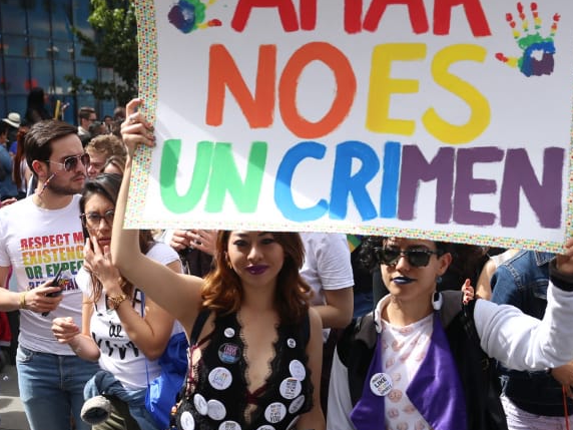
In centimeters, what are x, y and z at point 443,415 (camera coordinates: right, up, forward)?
(48, -61, 243)

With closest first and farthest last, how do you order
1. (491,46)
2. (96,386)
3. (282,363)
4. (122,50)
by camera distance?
(491,46)
(282,363)
(96,386)
(122,50)

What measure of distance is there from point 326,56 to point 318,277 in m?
1.27

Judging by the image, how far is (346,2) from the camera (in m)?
2.36

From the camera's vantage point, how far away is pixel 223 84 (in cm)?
246

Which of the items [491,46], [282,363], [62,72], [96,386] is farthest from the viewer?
[62,72]

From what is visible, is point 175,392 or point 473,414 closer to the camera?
point 473,414

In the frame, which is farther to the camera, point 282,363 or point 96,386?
point 96,386

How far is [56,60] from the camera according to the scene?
24.6 meters

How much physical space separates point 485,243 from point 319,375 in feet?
2.93

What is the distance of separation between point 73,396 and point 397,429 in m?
1.80

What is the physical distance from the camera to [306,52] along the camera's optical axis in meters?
2.40

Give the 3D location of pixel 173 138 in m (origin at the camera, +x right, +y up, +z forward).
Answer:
(-0.32, 0.22, 2.46)

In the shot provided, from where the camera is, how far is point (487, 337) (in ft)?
8.19

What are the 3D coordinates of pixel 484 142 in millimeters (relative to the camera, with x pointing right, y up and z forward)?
(534, 193, 2198)

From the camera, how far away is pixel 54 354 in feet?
12.1

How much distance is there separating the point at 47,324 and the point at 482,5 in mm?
2422

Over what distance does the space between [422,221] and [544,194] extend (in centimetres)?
33

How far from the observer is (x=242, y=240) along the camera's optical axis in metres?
2.59

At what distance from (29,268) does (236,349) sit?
1602 millimetres

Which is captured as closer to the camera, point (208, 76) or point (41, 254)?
point (208, 76)

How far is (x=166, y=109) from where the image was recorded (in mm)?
2489

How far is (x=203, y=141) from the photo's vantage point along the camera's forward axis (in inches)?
95.9
